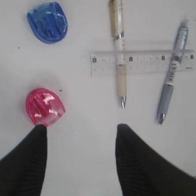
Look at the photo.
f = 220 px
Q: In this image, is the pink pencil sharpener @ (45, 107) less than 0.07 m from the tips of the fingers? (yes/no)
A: no
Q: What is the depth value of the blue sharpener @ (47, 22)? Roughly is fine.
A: around 0.22 m
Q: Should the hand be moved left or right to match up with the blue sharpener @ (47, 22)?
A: left
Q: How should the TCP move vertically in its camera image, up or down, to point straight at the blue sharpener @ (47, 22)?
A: up
